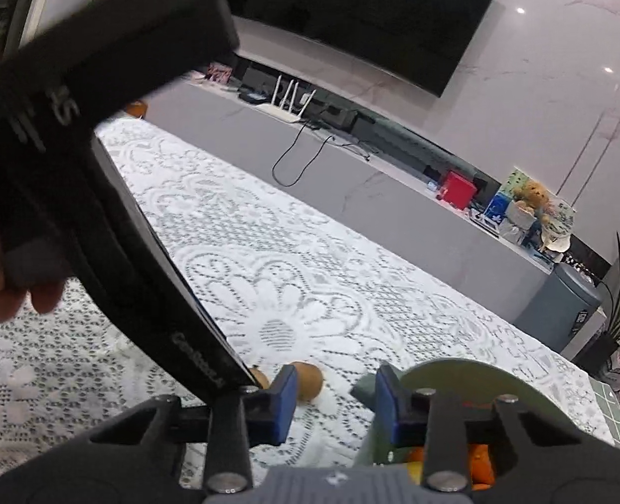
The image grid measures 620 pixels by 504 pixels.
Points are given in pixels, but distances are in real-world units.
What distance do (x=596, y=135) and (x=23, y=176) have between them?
1.93 meters

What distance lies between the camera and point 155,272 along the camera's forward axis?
0.09m

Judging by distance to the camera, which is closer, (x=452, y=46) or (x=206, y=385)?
(x=206, y=385)

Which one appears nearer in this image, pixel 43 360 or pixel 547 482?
pixel 547 482

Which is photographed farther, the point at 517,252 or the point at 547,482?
the point at 517,252

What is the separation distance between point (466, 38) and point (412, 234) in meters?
0.90

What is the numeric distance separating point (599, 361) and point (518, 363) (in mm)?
1571

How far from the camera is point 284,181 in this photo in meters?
1.63

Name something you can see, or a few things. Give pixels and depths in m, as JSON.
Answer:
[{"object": "wall-mounted black television", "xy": [368, 12], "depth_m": 1.406}]

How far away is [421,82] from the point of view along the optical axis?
1.45m

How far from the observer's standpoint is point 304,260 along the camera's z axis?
41.1 cm

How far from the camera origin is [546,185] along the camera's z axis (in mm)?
1478

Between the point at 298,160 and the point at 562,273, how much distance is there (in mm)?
1171

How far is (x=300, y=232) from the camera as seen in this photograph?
18.23 inches

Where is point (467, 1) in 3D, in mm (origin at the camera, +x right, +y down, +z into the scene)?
(639, -1096, 1245)

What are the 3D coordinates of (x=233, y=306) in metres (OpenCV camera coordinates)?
(-0.063, 0.043, 0.300)

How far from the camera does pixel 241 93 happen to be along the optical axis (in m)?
1.68

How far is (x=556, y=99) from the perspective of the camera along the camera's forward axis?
4.363 ft
